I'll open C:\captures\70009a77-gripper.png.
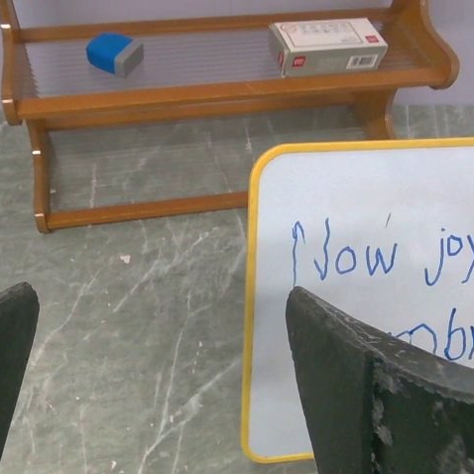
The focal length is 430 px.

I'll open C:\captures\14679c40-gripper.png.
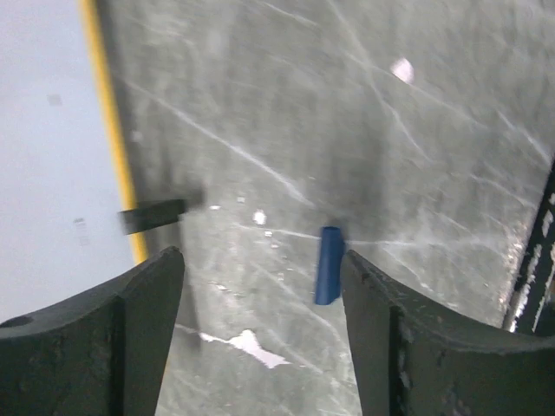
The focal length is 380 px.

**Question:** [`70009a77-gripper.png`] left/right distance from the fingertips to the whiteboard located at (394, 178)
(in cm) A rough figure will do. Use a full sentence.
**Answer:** The horizontal offset in the image from the tool tip to the whiteboard located at (394, 178) is 15 cm to the right.

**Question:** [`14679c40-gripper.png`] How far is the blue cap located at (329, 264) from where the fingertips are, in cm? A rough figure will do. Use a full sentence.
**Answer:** The distance from the fingertips to the blue cap located at (329, 264) is 7 cm.

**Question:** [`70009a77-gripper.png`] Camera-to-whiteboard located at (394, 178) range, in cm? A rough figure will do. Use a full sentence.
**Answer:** The distance from the camera to the whiteboard located at (394, 178) is 30 cm.

